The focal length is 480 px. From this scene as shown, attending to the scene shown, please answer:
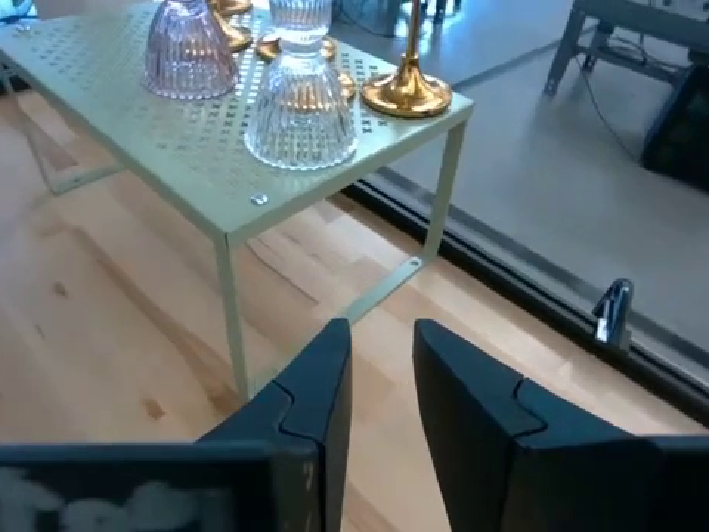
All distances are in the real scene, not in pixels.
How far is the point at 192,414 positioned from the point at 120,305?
0.12 m

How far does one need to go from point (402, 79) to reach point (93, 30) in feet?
0.87

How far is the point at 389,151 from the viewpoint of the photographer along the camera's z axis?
0.30 m

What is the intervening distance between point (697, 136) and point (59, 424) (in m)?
2.55

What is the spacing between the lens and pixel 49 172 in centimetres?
49.4

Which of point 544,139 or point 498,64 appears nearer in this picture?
point 544,139

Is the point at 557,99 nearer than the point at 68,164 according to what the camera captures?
No

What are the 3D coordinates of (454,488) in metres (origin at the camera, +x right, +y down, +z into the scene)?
(0.017, 0.038, 0.083)

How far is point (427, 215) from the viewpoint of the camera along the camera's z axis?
47.5 cm

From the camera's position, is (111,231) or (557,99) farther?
(557,99)

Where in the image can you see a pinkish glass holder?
(185,48)

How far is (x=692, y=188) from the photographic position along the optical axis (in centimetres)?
221.9

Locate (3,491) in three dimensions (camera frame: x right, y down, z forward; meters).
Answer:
(-0.024, 0.016, 0.032)

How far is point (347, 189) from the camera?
20.02 inches

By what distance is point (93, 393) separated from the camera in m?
0.32

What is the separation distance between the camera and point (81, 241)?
427 millimetres

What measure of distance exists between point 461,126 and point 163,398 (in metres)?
0.30

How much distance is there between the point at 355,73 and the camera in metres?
0.38
